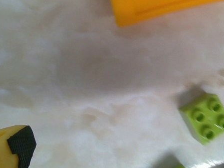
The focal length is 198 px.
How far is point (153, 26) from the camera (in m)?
0.186
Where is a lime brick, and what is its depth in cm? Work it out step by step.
Pixel: (206, 117)
Endpoints: (195, 99), (217, 136)
Size in pixels = sqrt((217 - 195)**2 + (136 - 99)**2) = 43 px
Actual size ~ 3.5 cm
Depth = focal length * actual size / size in pixels = 198 * 3.5 / 43 = 16.1 cm
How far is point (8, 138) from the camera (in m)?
0.077
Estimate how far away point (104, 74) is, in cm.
17.9
